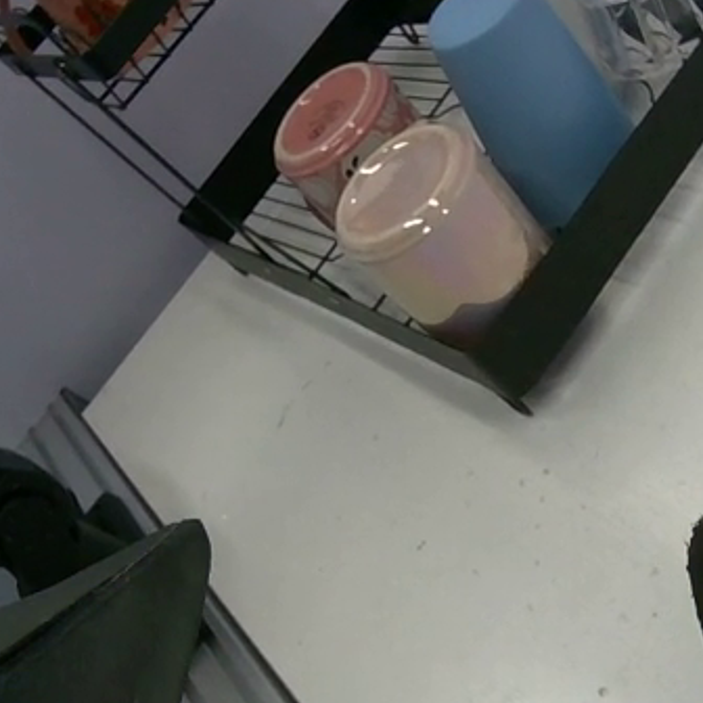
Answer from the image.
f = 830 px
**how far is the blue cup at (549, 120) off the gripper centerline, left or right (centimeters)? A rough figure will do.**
5 cm to the right.

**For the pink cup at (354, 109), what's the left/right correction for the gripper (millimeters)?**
54 mm to the left.

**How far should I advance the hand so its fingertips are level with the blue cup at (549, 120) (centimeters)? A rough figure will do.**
32 cm.

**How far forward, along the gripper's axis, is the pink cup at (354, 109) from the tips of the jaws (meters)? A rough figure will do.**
0.34 m.

